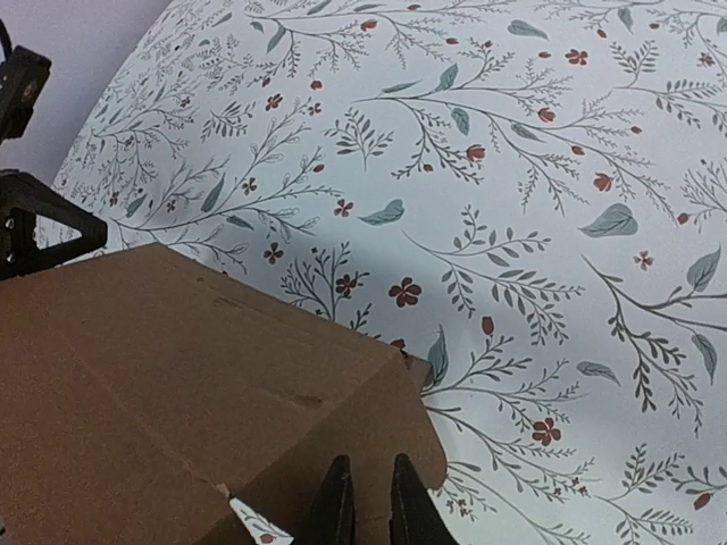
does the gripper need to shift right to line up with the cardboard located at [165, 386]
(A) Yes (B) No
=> B
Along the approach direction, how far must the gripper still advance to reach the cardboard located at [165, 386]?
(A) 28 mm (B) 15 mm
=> B
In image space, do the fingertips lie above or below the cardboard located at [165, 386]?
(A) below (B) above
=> A
